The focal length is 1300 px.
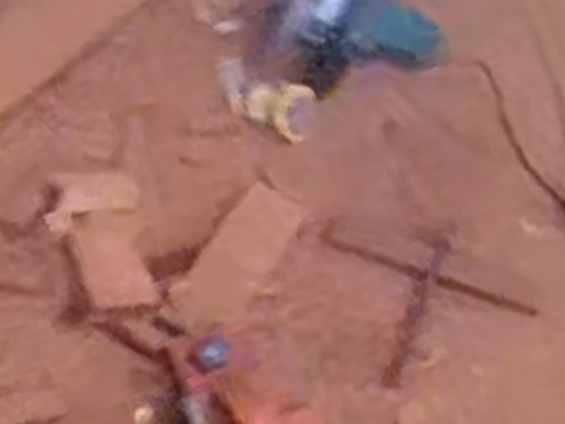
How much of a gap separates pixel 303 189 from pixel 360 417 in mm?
340

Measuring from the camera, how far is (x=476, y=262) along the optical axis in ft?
5.443

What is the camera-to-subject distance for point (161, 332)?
1547 millimetres

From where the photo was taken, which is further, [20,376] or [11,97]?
[11,97]

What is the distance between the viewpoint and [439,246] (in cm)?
167.1

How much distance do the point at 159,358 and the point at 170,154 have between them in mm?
335

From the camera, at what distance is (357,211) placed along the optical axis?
169.2 centimetres

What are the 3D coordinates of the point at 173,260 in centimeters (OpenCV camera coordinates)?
(-13.2, 5.9, 159.3)

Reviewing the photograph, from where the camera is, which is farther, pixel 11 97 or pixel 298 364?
pixel 11 97

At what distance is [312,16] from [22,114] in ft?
1.331

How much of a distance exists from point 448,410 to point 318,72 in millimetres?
491

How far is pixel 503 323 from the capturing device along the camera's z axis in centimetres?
161.5

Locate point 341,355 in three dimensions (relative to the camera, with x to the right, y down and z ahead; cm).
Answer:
(7.0, 17.0, 154.3)

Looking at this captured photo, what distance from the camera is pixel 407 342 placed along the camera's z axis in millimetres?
1583

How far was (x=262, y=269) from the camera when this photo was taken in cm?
160.4

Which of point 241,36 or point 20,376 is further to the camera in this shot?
point 241,36

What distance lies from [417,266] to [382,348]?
13.5cm

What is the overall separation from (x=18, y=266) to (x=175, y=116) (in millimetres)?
290

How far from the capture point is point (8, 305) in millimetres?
1601

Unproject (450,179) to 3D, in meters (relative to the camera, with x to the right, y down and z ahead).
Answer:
(0.224, -0.044, 1.720)

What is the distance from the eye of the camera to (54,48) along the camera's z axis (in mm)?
1739
